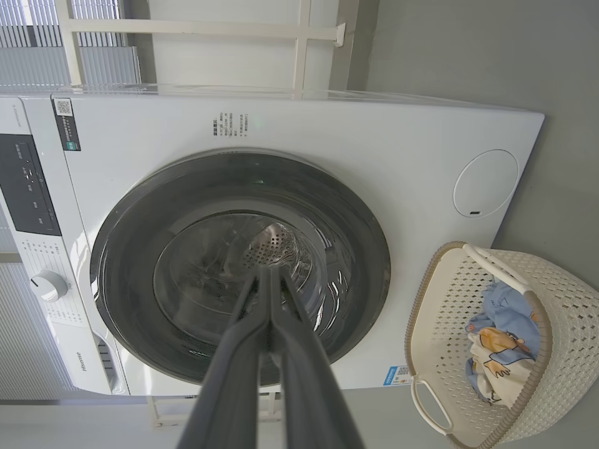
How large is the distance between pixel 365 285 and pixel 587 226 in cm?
29.5

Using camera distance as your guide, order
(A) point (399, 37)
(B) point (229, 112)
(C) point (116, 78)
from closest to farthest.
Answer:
1. (B) point (229, 112)
2. (A) point (399, 37)
3. (C) point (116, 78)

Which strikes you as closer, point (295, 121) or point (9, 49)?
point (295, 121)

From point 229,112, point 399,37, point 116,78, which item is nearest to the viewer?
point 229,112

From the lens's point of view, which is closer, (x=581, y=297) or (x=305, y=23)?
(x=581, y=297)

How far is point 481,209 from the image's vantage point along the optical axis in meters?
0.522

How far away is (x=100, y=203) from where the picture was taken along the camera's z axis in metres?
0.414

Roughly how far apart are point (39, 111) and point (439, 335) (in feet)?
2.434

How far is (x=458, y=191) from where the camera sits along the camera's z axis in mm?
497

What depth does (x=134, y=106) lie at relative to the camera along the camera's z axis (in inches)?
14.34

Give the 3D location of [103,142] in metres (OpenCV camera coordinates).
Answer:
(-0.261, -0.110, 0.378)

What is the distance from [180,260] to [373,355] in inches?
17.20

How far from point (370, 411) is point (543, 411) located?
0.802 metres

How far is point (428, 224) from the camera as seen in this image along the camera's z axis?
51.7cm

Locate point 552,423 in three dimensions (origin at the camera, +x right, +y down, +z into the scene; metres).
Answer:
(0.336, 0.264, 0.429)

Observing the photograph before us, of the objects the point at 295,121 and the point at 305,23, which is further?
the point at 305,23

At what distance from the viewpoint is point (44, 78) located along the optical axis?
47.53 inches

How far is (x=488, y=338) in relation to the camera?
0.496 m

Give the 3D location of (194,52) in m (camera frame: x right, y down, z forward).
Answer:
(-0.389, -0.644, 1.092)

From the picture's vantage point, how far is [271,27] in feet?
3.449

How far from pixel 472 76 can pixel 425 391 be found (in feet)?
1.949

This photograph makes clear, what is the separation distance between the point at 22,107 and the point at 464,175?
624 mm

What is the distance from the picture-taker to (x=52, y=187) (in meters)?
0.394
